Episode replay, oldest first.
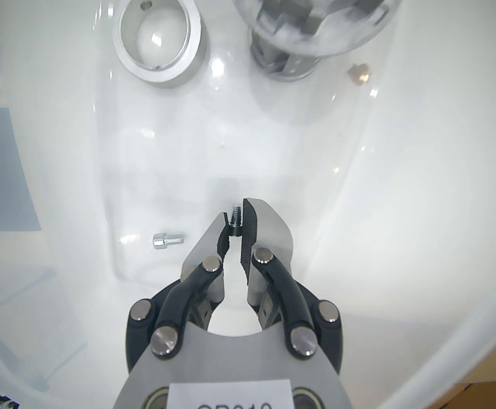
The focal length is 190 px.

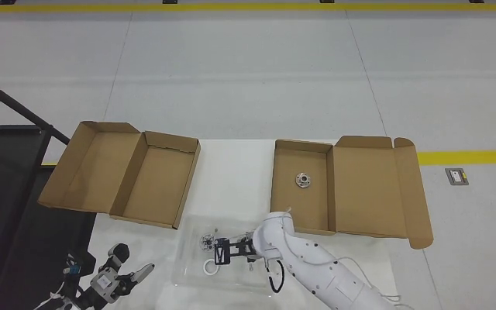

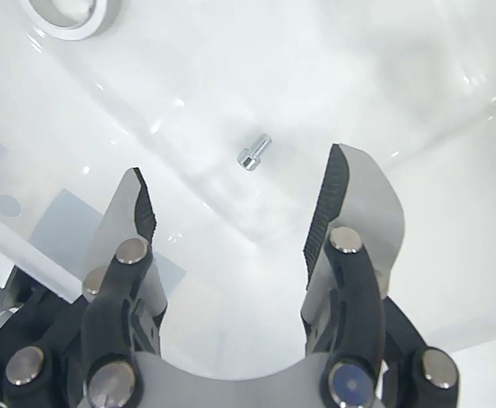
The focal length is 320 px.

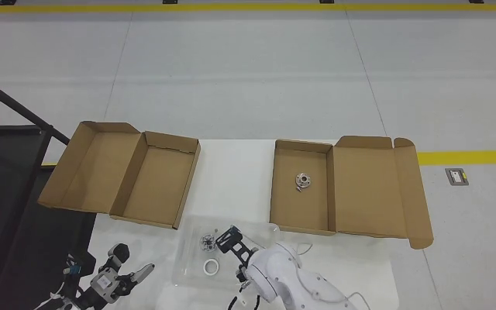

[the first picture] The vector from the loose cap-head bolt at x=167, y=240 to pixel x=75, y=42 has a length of 0.15 meters.
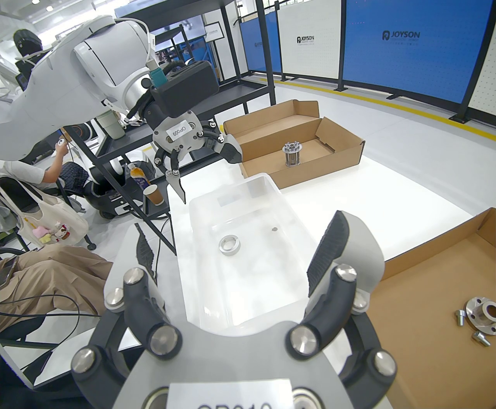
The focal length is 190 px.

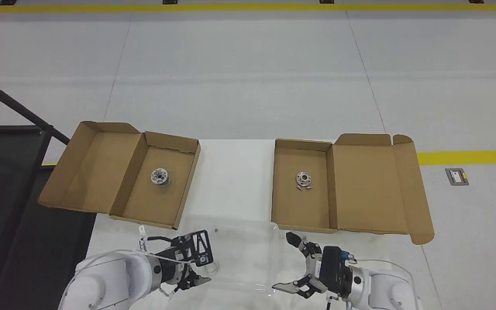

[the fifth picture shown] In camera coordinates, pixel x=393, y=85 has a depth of 1.79 meters.
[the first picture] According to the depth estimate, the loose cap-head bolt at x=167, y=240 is 0.15 meters from the camera.
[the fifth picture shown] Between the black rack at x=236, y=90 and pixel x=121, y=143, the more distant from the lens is the black rack at x=236, y=90.
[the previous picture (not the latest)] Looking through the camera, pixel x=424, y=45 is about 1.38 meters away.
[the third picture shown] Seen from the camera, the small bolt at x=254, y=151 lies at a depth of 0.18 meters.
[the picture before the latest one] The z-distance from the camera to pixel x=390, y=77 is 1.77 meters.
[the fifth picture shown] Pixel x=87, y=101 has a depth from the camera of 0.30 meters.
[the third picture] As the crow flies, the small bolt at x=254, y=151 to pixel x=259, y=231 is 0.07 meters.
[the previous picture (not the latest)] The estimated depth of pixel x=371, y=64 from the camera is 1.89 meters.
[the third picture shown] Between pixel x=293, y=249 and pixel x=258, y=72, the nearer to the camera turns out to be pixel x=258, y=72.
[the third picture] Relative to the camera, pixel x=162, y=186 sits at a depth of 0.21 meters.
